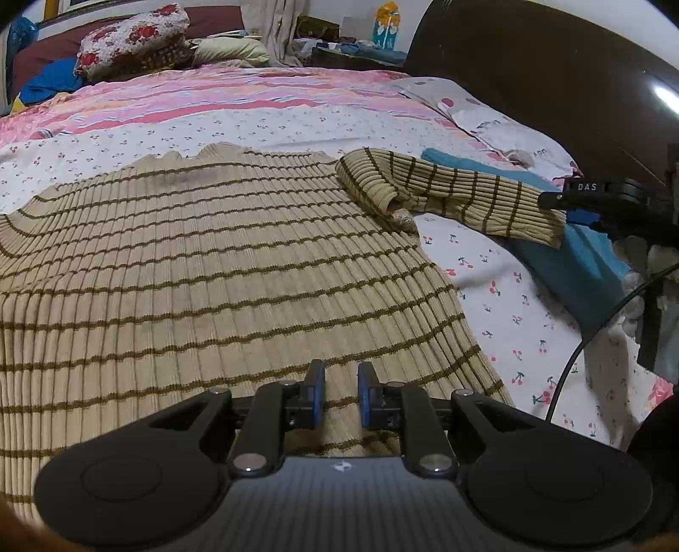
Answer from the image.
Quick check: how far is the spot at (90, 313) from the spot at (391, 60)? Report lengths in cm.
165.8 cm.
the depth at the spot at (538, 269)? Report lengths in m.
0.304 m.
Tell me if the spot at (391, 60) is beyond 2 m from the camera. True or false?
False.
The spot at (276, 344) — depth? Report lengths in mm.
179 mm.
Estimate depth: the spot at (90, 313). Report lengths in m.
0.152 m.
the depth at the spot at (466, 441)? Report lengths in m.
0.075 m.
